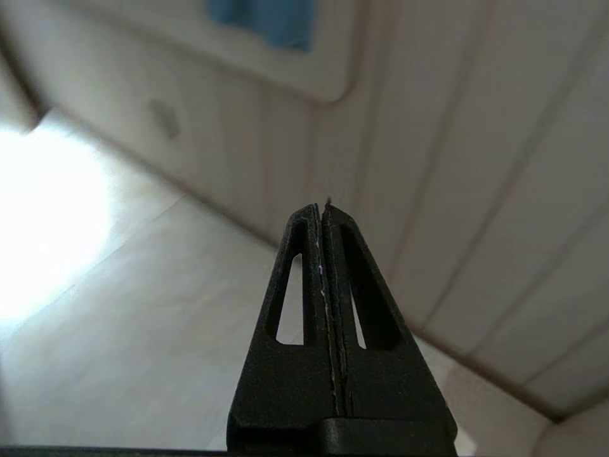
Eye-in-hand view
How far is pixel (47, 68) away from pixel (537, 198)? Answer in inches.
Around 59.7 inches, point to point.
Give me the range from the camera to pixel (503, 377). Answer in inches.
I'd say 34.8 inches.
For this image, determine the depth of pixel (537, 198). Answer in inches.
Around 22.8 inches.
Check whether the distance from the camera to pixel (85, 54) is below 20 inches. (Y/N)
N
